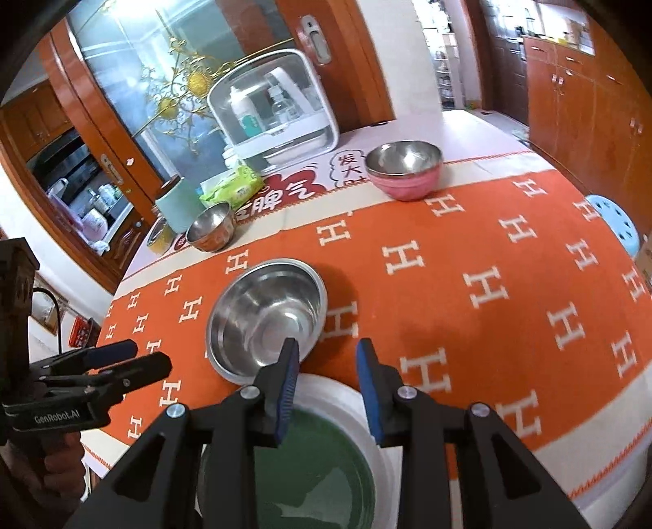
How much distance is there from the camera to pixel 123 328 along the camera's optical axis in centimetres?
43.7

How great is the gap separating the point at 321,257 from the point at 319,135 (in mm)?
359

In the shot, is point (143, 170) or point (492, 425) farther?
point (143, 170)

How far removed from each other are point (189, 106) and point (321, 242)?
2.123 feet

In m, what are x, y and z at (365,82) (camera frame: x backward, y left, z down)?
(-0.516, -0.104, -0.538)

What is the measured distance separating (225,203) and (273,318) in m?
0.279

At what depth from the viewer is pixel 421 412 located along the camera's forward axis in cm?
6.7

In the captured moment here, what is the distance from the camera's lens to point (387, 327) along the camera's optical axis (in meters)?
0.255

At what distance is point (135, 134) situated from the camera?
543mm

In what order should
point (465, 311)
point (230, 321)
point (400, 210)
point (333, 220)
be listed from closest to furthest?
point (465, 311) → point (230, 321) → point (400, 210) → point (333, 220)

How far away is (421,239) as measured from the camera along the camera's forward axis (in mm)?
308

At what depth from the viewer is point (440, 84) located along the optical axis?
2.137 m

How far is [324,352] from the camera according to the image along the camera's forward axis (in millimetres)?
262

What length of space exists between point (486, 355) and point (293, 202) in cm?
40.9

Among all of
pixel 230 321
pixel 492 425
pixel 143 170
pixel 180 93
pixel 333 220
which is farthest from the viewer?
pixel 143 170

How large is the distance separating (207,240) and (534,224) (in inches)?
20.77

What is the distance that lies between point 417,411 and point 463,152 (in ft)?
1.675

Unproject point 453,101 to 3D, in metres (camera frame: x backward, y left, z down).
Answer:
(-2.192, -1.556, -2.198)

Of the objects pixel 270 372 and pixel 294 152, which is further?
pixel 294 152

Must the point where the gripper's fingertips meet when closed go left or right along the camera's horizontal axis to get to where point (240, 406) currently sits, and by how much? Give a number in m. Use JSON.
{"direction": "left", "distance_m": 0.029}

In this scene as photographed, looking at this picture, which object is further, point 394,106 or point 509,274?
point 394,106

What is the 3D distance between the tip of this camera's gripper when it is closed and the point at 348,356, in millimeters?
130

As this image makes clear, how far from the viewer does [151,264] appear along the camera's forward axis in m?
0.561

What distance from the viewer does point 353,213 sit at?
1.261ft

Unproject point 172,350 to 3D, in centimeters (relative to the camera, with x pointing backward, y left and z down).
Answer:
(-34.0, 25.2, 11.6)

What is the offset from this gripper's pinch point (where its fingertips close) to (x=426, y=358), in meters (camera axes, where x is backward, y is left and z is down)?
(-0.091, -0.095, 0.040)

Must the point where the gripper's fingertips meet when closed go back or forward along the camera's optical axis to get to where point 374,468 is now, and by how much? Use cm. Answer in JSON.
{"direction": "forward", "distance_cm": 2.9}
